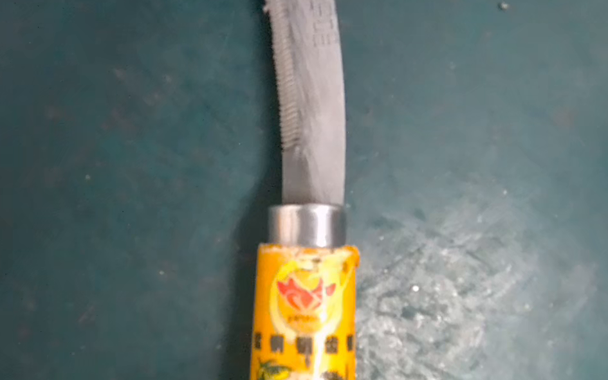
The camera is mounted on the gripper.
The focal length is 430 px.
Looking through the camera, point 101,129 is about 10 cm away.
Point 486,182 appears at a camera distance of 11 cm.
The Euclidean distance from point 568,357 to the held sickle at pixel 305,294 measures 8 cm.
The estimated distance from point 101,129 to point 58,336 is 4 cm.
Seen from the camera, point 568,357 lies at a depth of 10 cm.
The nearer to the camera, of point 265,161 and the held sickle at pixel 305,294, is the held sickle at pixel 305,294.
